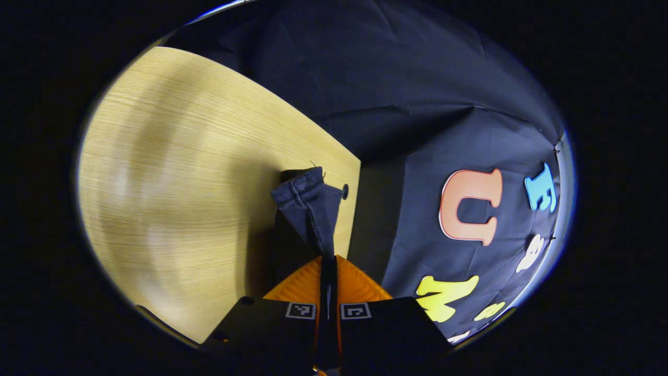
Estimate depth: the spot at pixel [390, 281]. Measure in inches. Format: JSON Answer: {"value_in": 20.7}
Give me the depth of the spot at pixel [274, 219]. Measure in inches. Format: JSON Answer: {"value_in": 10.1}
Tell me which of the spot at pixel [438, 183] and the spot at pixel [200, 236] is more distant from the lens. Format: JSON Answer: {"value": "spot at pixel [438, 183]"}
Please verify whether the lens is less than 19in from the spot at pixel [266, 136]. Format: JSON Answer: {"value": true}
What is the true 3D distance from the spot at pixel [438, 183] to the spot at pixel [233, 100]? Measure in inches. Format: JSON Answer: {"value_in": 23.5}
